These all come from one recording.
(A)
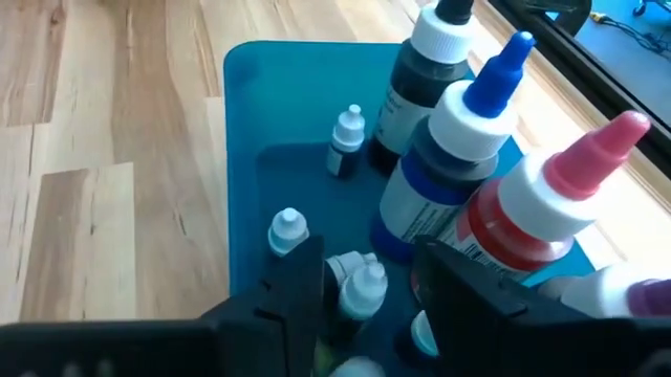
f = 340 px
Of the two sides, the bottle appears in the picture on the right.
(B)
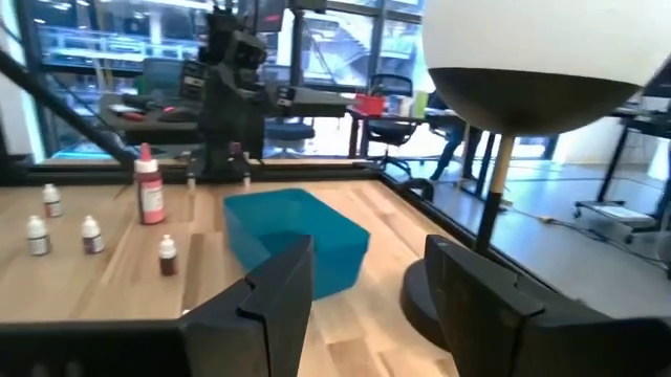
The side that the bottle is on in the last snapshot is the left.
